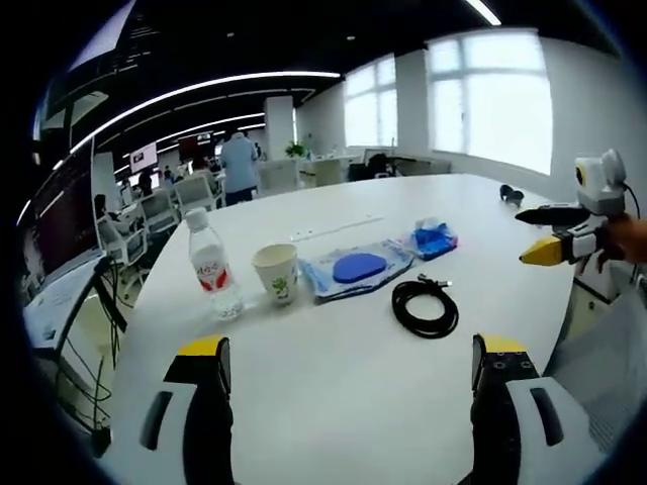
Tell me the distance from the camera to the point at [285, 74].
about 308.3 centimetres

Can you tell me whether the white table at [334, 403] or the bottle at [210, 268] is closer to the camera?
the white table

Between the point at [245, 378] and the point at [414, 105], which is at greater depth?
the point at [414, 105]

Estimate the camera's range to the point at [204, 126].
about 419.2 centimetres

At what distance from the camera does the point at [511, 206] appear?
about 80.2 centimetres

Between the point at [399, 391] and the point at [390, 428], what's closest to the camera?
the point at [390, 428]

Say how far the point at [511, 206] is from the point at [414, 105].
about 254.9 centimetres

